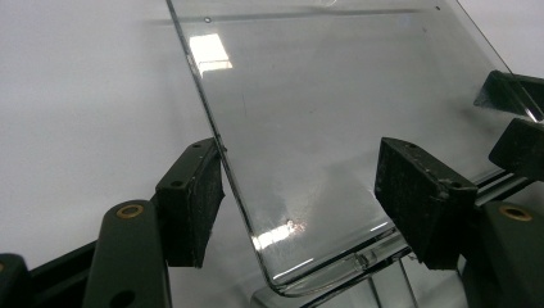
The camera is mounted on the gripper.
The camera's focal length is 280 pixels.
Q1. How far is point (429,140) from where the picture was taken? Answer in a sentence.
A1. The camera is 0.174 m from point (429,140).

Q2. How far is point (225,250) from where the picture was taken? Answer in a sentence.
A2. The camera is 0.118 m from point (225,250).

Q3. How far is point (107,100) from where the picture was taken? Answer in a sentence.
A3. The camera is 0.114 m from point (107,100).

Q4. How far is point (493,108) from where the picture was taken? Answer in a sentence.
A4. The camera is 0.187 m from point (493,108).

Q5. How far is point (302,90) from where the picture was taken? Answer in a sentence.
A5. The camera is 0.149 m from point (302,90).

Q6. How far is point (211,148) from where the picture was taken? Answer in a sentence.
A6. The camera is 0.088 m from point (211,148).

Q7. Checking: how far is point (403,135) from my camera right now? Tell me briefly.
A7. Estimated at 0.167 m.

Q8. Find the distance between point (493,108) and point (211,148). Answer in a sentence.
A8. My estimate is 0.198 m.

